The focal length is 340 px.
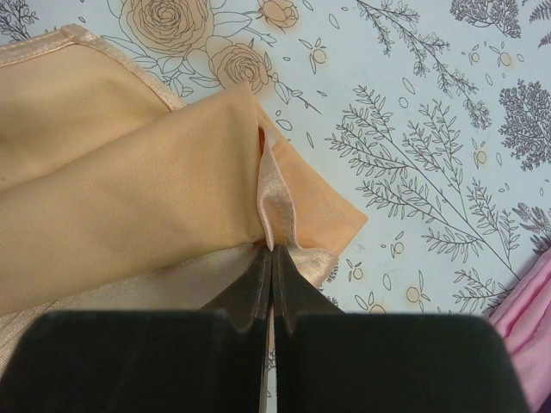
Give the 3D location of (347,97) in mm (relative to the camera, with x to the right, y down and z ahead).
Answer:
(38, -61, 181)

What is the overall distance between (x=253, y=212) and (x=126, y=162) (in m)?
0.05

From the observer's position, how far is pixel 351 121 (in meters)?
0.18

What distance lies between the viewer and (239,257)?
0.15 metres

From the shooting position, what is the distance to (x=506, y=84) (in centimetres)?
21.8

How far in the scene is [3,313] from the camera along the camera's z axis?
117 mm

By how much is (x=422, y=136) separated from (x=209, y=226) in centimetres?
13.3

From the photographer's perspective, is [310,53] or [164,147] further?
[310,53]

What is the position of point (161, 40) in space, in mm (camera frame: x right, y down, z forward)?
(-53, -79, 155)

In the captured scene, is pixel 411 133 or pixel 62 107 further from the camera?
pixel 411 133

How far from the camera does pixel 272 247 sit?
0.449 feet

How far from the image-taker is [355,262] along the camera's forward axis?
0.570ft

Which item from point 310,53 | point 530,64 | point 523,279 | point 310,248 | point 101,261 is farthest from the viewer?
point 530,64

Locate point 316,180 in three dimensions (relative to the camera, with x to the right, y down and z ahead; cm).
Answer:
(1.8, -1.3, 15.0)

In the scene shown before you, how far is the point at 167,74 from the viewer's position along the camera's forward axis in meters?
0.15

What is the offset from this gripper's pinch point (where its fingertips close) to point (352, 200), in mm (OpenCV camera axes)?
(41, -24, 27)

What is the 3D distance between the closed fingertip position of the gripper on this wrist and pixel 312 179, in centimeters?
3.7

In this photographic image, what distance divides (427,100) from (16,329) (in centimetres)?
22.5

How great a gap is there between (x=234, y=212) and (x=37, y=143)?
0.08m

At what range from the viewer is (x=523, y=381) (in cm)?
17.1

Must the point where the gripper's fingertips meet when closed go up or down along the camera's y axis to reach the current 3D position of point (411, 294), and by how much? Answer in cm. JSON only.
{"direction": "down", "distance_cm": 2.6}

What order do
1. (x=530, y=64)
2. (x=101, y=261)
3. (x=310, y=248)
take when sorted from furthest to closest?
(x=530, y=64), (x=310, y=248), (x=101, y=261)

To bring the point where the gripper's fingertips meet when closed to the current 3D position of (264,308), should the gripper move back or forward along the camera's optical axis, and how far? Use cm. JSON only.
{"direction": "back", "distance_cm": 6.8}

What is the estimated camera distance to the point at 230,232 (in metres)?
0.14

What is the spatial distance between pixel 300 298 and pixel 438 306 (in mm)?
134

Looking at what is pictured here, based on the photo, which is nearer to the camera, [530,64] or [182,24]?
[182,24]

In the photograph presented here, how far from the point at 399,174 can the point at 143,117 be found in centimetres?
13.3
